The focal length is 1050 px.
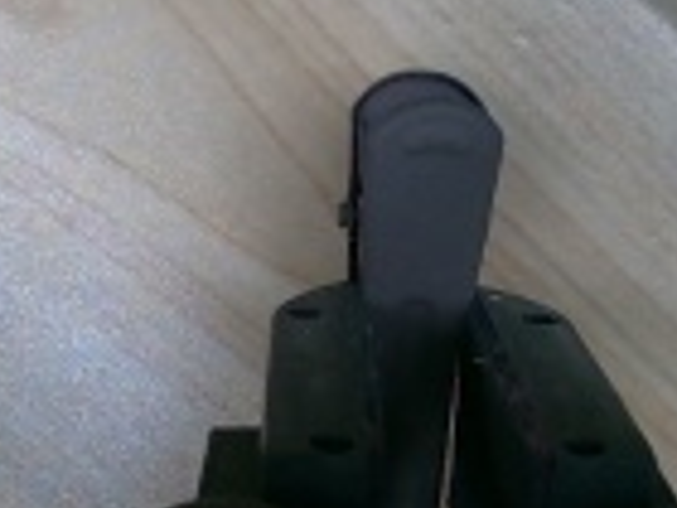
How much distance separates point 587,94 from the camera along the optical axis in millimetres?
115

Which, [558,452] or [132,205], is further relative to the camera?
[132,205]

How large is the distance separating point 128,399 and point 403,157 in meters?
0.048

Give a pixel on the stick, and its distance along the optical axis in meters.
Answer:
(423, 181), 0.089 meters

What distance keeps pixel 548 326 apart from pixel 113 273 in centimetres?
4.9

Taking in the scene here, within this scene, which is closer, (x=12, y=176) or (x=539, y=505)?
(x=539, y=505)

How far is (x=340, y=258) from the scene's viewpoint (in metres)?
0.116

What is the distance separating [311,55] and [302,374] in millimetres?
42

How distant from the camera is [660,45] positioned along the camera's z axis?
0.375 ft

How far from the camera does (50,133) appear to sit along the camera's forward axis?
4.44 inches

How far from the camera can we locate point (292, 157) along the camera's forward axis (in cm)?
11.4

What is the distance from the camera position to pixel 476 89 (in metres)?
0.114

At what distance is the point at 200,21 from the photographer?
0.112 metres

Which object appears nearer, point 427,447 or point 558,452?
point 558,452

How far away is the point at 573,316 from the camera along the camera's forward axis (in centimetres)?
11.8

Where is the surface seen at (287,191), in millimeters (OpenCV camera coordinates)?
(-6, -7, 115)

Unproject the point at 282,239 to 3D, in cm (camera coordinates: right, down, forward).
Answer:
(-0.6, -0.1, 11.6)
